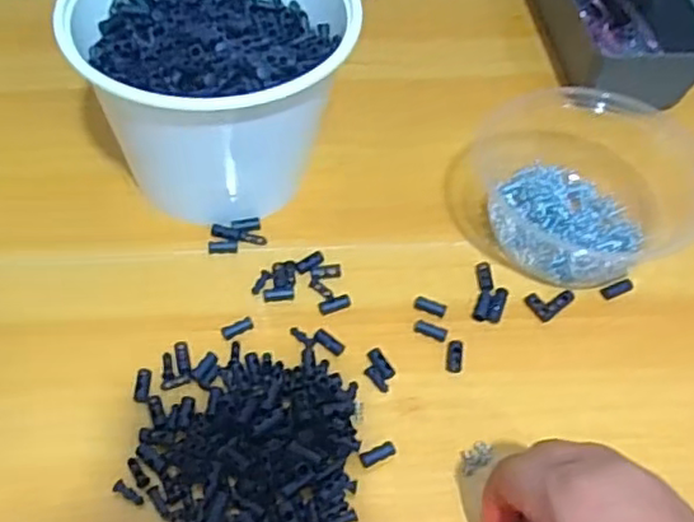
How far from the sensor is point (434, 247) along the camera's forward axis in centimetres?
46.1

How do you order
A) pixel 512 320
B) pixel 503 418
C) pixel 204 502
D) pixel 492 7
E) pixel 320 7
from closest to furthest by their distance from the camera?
pixel 204 502
pixel 503 418
pixel 512 320
pixel 320 7
pixel 492 7

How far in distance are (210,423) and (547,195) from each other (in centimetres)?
26.1

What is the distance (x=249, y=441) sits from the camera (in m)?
0.35

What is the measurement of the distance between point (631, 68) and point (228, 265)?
312mm

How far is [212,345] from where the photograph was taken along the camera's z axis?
1.311 feet

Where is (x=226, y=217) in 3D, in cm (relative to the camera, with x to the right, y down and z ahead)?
(-7.7, -2.7, 45.9)

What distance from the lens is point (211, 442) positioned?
357mm

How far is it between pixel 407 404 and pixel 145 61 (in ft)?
0.82

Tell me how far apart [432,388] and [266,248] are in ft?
0.45

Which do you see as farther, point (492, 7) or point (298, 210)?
point (492, 7)

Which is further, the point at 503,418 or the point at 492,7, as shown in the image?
the point at 492,7

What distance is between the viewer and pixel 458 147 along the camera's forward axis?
1.695ft

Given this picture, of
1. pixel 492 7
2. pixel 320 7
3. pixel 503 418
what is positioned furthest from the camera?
pixel 492 7

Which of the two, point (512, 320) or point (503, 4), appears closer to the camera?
point (512, 320)

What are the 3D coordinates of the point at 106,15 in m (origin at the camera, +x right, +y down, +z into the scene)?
(-0.147, -0.147, 0.444)

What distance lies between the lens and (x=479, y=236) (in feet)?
1.54

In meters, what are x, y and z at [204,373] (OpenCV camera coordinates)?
(-0.079, 0.062, 0.389)

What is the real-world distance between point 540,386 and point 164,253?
0.789 ft

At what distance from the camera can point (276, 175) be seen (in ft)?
1.50

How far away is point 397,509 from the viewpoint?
13.82 inches

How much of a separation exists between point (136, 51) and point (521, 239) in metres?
0.26

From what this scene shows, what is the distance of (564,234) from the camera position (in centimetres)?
45.7
